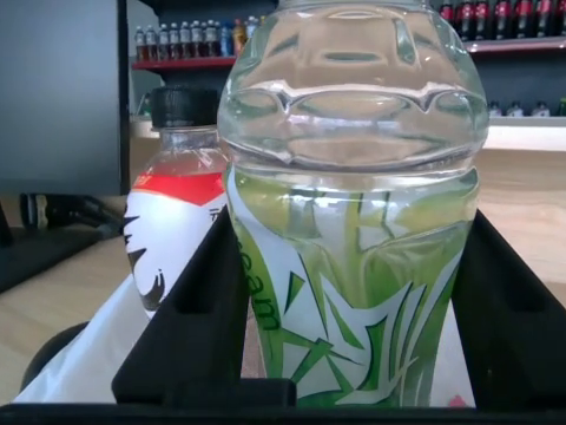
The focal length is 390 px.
How much farther the surface at (37, 99) is than the surface at (127, 312) from the camera: 23.8 centimetres.
The depth at the surface at (149, 242) is 16.7 centimetres.
The camera sees the surface at (65, 385) at a depth of 19.9 centimetres.
The z-distance from the camera to the surface at (122, 60) is 43.2 centimetres.
The picture puts the surface at (120, 305) at a depth of 22.7 centimetres.
Along the camera's viewing axis, the surface at (550, 148) is 29.0 centimetres out.
The segment joining the surface at (120, 305) and the surface at (127, 312) has a length of 0.6 centimetres.
